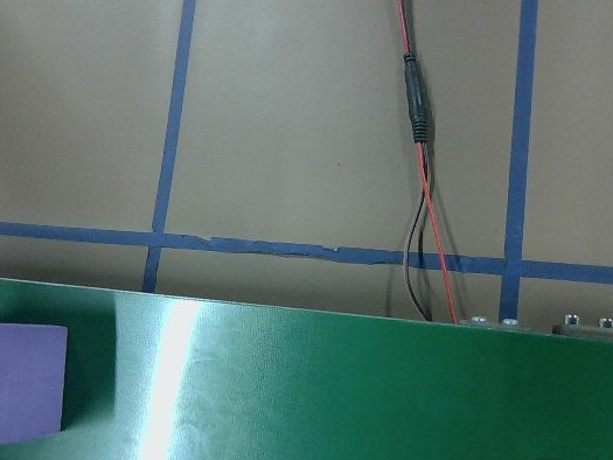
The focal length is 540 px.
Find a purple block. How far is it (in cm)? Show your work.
Position in the image: (6, 385)
Edges: (7, 323), (7, 443)
Span in pixels = 443 − 323 = 120 px
True span ≈ 5.9 cm
Depth = focal length × true span ÷ span in pixels = 540 × 5.9 ÷ 120 = 26.6 cm
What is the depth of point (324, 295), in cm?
34.5
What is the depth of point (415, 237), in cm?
33.5
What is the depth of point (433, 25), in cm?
34.9
